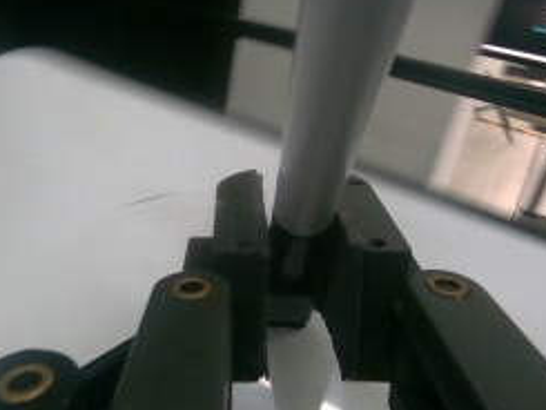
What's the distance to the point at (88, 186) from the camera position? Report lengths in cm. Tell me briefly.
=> The camera sees the point at (88, 186) at a depth of 14.9cm.
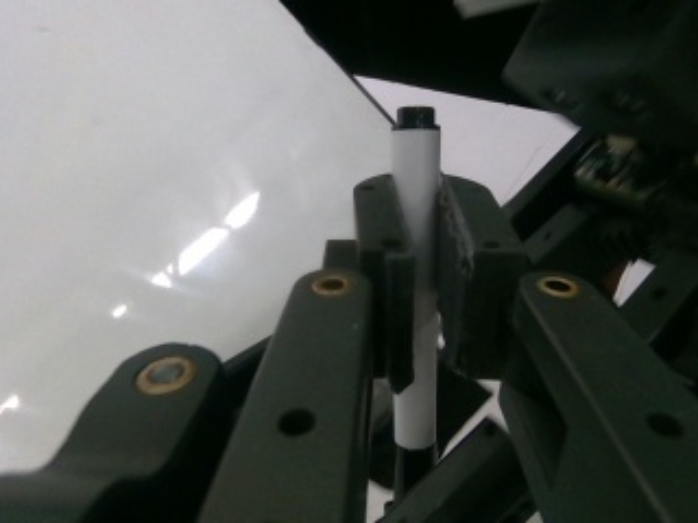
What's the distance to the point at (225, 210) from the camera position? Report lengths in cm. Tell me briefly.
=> The camera sees the point at (225, 210) at a depth of 21.3cm.
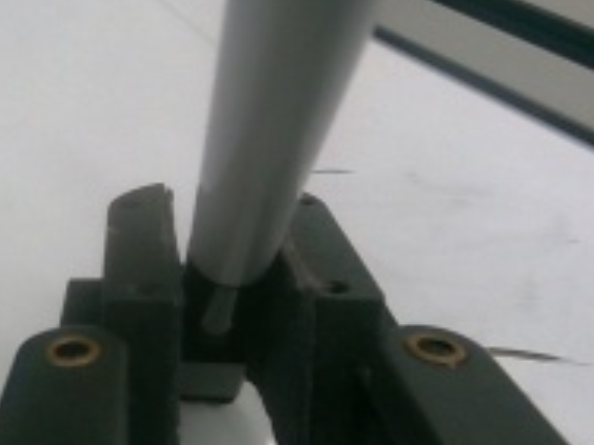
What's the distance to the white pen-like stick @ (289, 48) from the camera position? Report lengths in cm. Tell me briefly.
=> The camera sees the white pen-like stick @ (289, 48) at a depth of 5.7cm.
